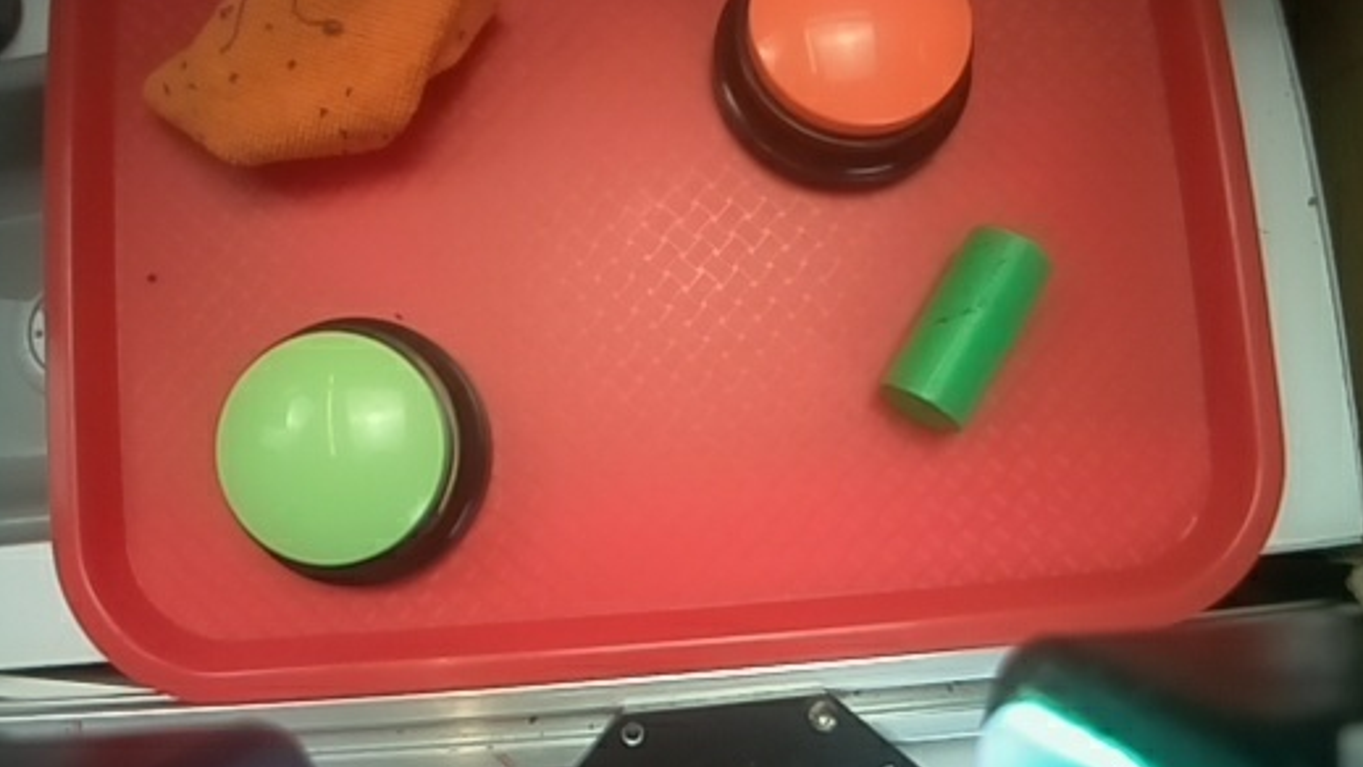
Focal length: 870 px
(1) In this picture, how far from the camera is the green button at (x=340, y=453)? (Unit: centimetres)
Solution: Roughly 25.8 centimetres from the viewpoint.
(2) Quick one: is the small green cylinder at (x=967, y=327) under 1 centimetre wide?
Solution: Nope
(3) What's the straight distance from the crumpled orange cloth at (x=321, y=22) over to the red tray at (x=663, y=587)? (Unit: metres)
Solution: Roughly 0.208 metres.
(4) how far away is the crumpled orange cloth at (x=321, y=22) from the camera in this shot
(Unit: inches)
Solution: Close to 10.2 inches.
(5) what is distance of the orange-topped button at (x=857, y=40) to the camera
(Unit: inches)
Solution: Maybe 10.5 inches.
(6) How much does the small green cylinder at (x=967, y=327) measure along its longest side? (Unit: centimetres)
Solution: Around 6.9 centimetres, longest side.
